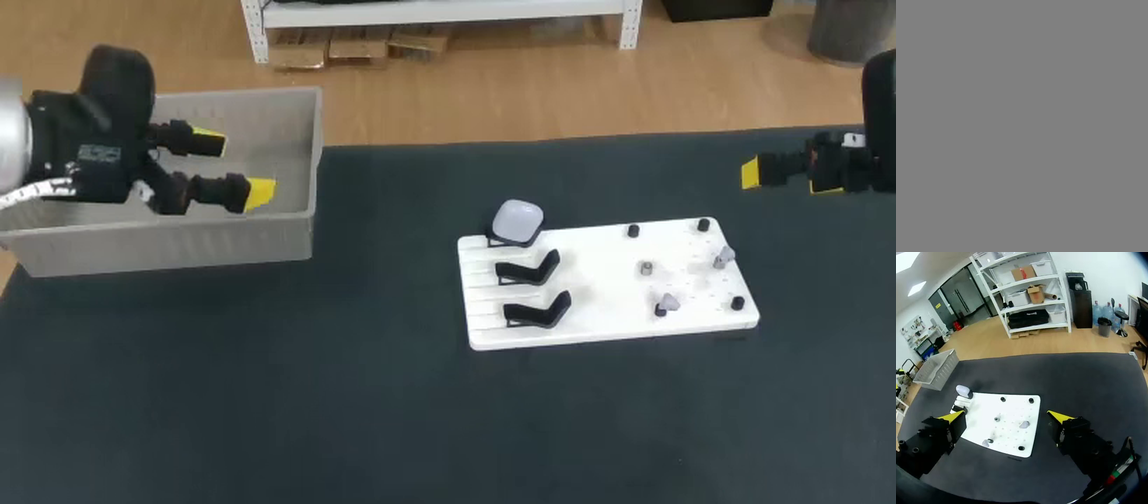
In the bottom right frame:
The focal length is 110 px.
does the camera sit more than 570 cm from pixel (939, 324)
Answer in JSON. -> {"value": false}
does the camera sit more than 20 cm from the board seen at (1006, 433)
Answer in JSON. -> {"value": true}
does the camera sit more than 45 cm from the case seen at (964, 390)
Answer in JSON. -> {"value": false}
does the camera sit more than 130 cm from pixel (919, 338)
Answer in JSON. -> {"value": true}
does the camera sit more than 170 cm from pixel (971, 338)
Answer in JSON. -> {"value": true}
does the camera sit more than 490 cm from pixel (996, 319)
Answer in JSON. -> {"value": false}
